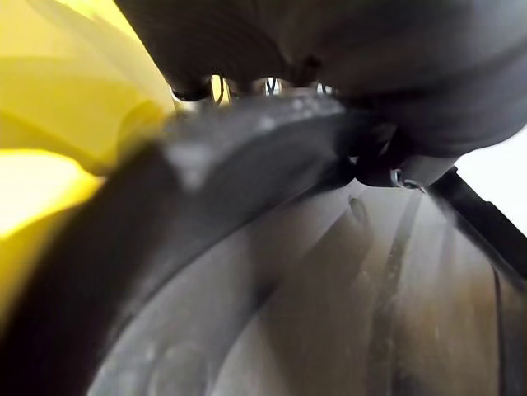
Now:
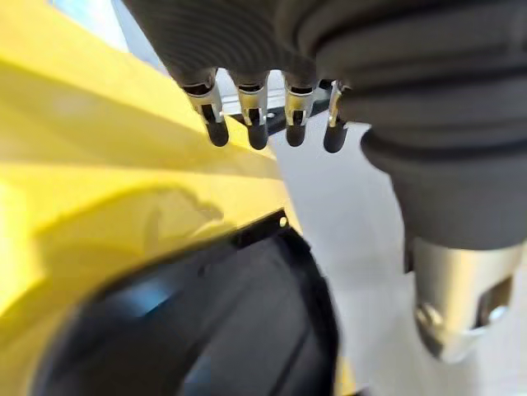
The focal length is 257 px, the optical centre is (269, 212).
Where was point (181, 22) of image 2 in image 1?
on the gripper
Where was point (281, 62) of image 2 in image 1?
on the gripper
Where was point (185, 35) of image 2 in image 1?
on the gripper
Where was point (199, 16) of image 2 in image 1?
on the gripper
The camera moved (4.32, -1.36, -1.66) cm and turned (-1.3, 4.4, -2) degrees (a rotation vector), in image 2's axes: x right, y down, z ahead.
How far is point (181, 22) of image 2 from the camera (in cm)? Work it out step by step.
Match in image 1: it moves with the camera, so can't triangulate
Depth by eye ~ 6.7 cm
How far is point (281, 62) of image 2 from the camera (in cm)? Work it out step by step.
Match in image 1: it moves with the camera, so can't triangulate
Depth by eye ~ 8.0 cm
